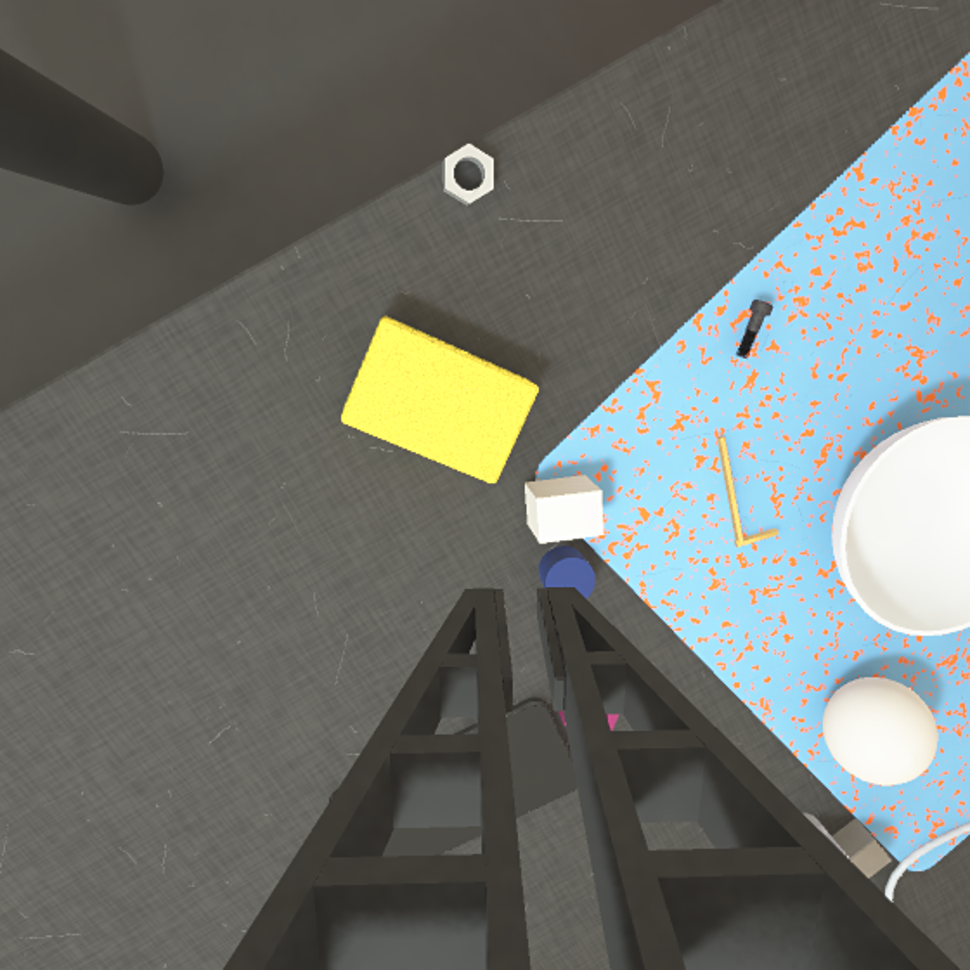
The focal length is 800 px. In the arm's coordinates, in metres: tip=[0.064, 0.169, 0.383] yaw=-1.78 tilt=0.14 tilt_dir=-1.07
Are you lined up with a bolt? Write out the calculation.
Bolt: pixel (754, 326)
Spot straight below the gripper: (422, 388)
Error right in the image ≈ 0.194 m
Error up in the image ≈ 0.029 m
Image right, in the arm's axes = (cos(yaw), sin(yaw)) = (cos(-1.78), sin(-1.78)) = (-0.208, -0.978)
Image up, in the arm's axes = (-sin(yaw), cos(yaw)) = (0.978, -0.208)
Move = error right × image right + error up × image up = 0.194 × (-0.208, -0.978) + 0.029 × (0.978, -0.208) = (-0.012, -0.196) m
New position = tip + move = (0.064, 0.169) + (-0.012, -0.196) = (0.052, -0.027) m
Distance to move = √((-0.012)² + (-0.196)²) = 0.196 m
Lined up (within 0.02 m)? 0.196 ≥ 0.02, so no
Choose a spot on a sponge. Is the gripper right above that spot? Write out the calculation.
Sponge: pixel (439, 400)
Spot straight below the gripper: (422, 388)
Error right in the image ≈ 0.009 m
Error up in the image ≈ -0.007 m
Image right, in the arm's axes = (cos(yaw), sin(yaw)) = (cos(-1.78), sin(-1.78)) = (-0.208, -0.978)
Image up, in the arm's axes = (-sin(yaw), cos(yaw)) = (0.978, -0.208)
Move = error right × image right + error up × image up = 0.009 × (-0.208, -0.978) + (-0.007) × (0.978, -0.208) = (-0.009, -0.007) m
New position = tip + move = (0.064, 0.169) + (-0.009, -0.007) = (0.055, 0.162) m
Distance to move = √((-0.009)² + (-0.007)²) = 0.011 m
Lined up (within 0.02 m)? 0.011 < 0.02, so yes
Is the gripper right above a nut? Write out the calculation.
Nut: pixel (484, 167)
Spot straight below the gripper: (422, 388)
Error right in the image ≈ 0.036 m
Error up in the image ≈ 0.113 m
Image right, in the arm's axes = (cos(yaw), sin(yaw)) = (cos(-1.78), sin(-1.78)) = (-0.208, -0.978)
Image up, in the arm's axes = (-sin(yaw), cos(yaw)) = (0.978, -0.208)
Move = error right × image right + error up × image up = 0.036 × (-0.208, -0.978) + 0.113 × (0.978, -0.208) = (0.103, -0.059) m
New position = tip + move = (0.064, 0.169) + (0.103, -0.059) = (0.167, 0.110) m
Distance to move = √(0.103² + (-0.059)²) = 0.119 m
Lined up (within 0.02 m)? 0.119 ≥ 0.02, so no
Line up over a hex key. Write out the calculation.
Hex key: pixel (733, 503)
Spot straight below the gripper: (422, 388)
Error right in the image ≈ 0.193 m
Error up in the image ≈ -0.079 m
Image right, in the arm's axes = (cos(yaw), sin(yaw)) = (cos(-1.78), sin(-1.78)) = (-0.208, -0.978)
Image up, in the arm's axes = (-sin(yaw), cos(yaw)) = (0.978, -0.208)
Move = error right × image right + error up × image up = 0.193 × (-0.208, -0.978) + (-0.079) × (0.978, -0.208) = (-0.117, -0.172) m
New position = tip + move = (0.064, 0.169) + (-0.117, -0.172) = (-0.053, -0.003) m
Distance to move = √((-0.117)² + (-0.172)²) = 0.208 m
Already lined up (within 0.02 m)? 0.208 ≥ 0.02, so no
